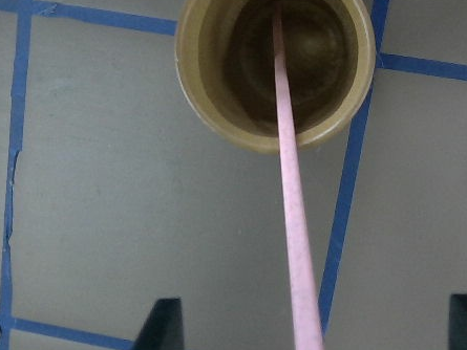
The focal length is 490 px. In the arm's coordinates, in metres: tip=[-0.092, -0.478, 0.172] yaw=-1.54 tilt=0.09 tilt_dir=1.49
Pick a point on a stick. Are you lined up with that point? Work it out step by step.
Stick: at (294, 230)
Where the gripper would land: (313, 310)
Offset right in the picture ≈ -0.006 m
Offset up in the picture ≈ 0.025 m
Picture right, in the arm's axes = (cos(yaw), sin(yaw)) = (cos(-1.54), sin(-1.54)) = (0.031, -1.000)
Picture up, in the arm's axes = (-sin(yaw), cos(yaw)) = (1.000, 0.031)
Move = offset right · picture right + offset up · picture up = -0.006 · (0.031, -1.000) + 0.025 · (1.000, 0.031) = (0.025, 0.007) m
Target = tip + move = (-0.092, -0.478) + (0.025, 0.007) = (-0.067, -0.471) m
Length of the move = √(0.025² + 0.007²) = 0.026 m
Lined up (within 0.02 m)? 0.026 ≥ 0.02, so no
